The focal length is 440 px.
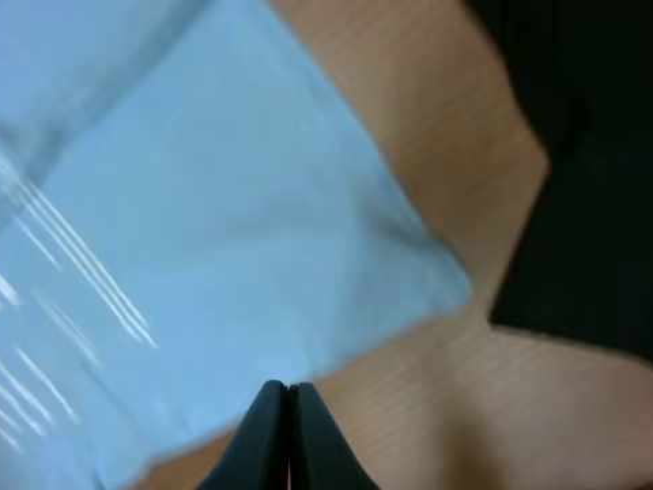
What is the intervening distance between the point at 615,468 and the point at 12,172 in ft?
1.861

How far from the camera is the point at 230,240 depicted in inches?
14.14

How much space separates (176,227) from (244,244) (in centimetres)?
6.0

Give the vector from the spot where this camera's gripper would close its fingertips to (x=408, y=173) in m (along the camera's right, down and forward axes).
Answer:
(0.069, -0.088, 0.242)

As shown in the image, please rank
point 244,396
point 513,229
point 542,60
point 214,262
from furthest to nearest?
point 244,396, point 214,262, point 513,229, point 542,60

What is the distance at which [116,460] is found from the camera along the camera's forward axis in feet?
1.397

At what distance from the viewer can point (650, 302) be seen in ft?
1.118

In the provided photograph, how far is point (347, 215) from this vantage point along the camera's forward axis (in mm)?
347

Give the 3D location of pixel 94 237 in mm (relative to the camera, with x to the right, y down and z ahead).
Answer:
(-202, -7, 367)

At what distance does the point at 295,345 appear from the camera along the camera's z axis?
14.90 inches

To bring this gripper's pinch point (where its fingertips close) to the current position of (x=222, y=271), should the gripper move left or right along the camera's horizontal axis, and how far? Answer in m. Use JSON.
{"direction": "left", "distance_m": 0.079}

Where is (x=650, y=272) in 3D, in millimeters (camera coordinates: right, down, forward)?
(230, 20, 333)

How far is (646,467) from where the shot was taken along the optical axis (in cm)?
38.2

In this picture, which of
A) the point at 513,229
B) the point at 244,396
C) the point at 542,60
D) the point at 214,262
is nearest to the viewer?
the point at 542,60

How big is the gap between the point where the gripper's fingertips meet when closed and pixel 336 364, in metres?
0.294

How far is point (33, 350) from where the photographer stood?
1.317 feet

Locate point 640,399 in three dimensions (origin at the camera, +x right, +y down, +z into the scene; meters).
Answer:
(0.245, 0.121, 0.368)

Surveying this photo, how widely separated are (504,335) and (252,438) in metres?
0.335

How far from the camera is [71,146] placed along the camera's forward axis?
1.144ft

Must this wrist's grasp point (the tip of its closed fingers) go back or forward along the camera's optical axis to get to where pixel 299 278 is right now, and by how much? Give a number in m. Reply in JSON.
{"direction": "forward", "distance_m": 0.268}

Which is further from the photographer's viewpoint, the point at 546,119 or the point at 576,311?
the point at 576,311

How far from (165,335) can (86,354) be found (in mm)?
85

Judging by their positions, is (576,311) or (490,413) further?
(490,413)

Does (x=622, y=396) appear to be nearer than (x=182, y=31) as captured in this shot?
No

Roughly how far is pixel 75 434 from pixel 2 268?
0.181 m

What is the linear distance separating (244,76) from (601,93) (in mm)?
243

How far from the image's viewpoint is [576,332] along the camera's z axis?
355 mm
